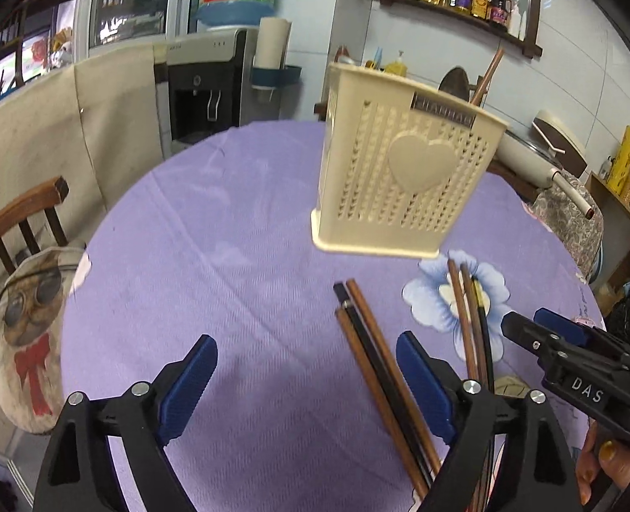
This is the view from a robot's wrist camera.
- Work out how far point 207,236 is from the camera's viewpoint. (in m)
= 0.222
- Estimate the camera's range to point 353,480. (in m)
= 0.102
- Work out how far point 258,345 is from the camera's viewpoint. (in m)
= 0.157
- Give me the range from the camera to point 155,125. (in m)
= 0.714
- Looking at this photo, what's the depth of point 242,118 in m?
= 0.700
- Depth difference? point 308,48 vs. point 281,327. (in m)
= 0.503
